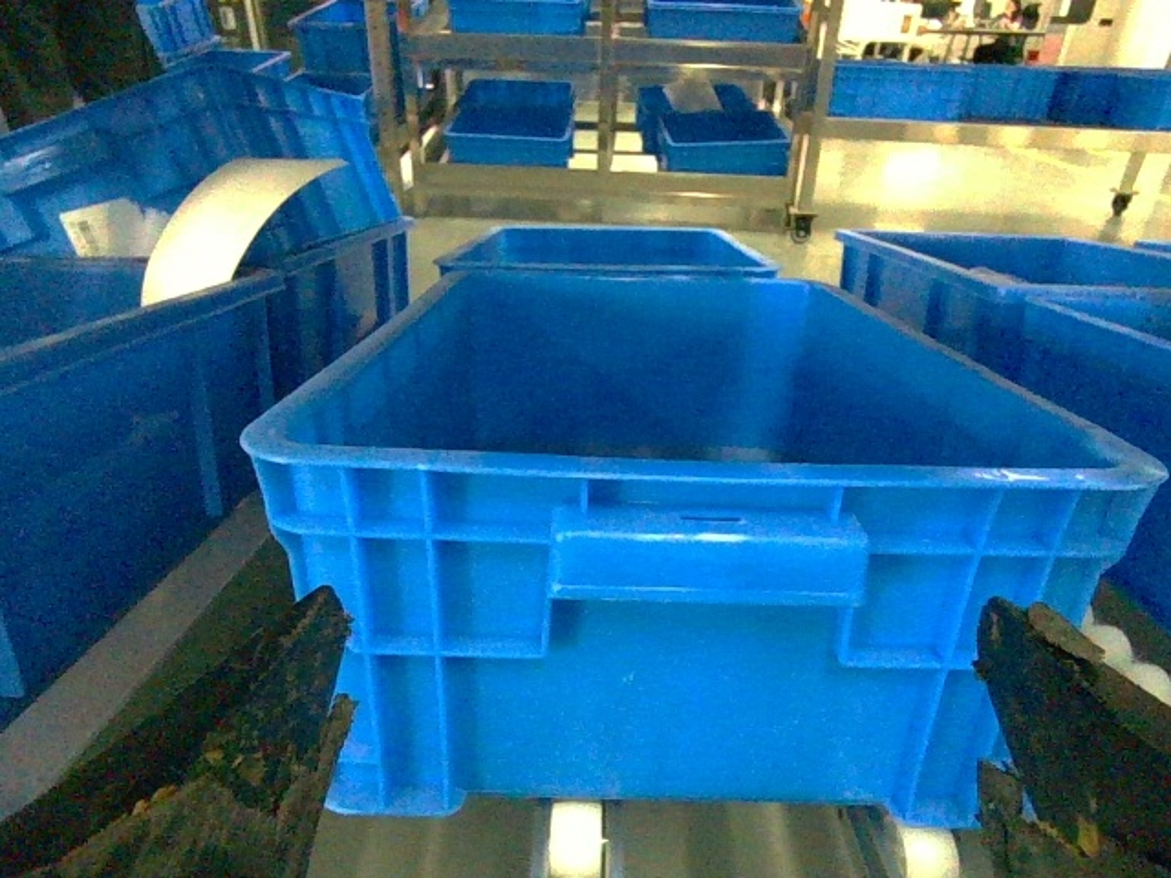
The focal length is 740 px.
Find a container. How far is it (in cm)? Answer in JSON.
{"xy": [677, 544], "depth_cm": 23.5}
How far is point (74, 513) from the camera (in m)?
0.389
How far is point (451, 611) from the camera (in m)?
0.263
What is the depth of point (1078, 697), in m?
0.080
